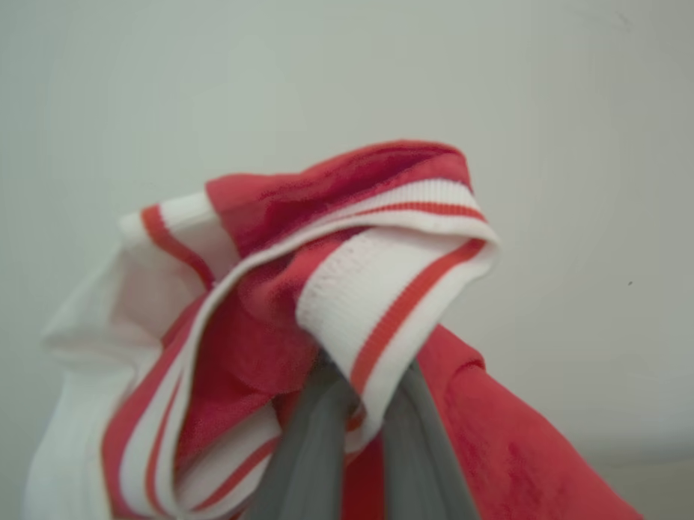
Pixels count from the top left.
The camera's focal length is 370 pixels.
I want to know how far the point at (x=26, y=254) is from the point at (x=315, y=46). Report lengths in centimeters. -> 32.8 cm
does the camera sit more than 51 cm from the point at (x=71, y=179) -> no
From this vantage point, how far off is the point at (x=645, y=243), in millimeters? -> 402 mm
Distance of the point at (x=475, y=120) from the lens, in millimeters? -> 357 mm
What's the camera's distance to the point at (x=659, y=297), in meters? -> 0.419 m
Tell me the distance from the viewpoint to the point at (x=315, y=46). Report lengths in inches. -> 13.1 in
